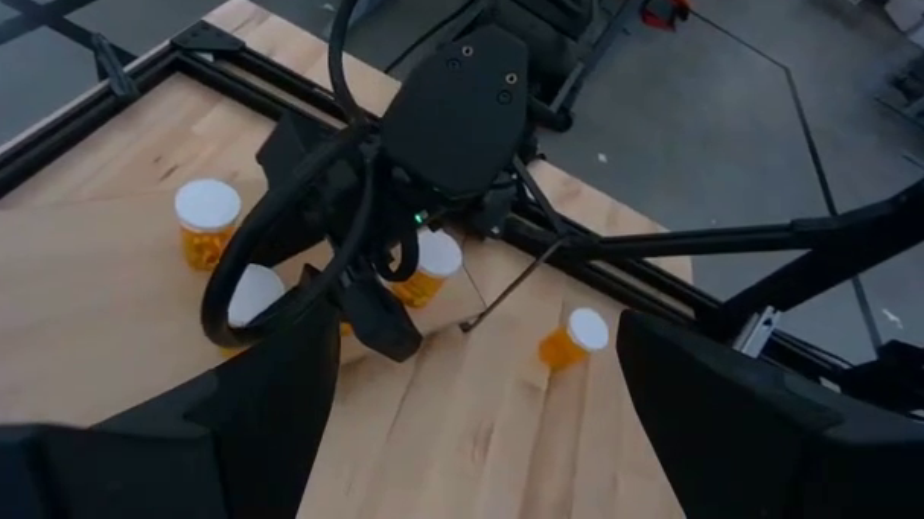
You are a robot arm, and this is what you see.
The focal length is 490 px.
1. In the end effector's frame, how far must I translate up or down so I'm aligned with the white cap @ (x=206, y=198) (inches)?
1.3 in down
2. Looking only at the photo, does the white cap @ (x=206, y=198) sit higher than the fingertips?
yes
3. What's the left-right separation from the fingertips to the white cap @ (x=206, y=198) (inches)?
7.3 in to the left
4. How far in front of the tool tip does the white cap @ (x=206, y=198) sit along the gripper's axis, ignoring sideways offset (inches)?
10.1 in
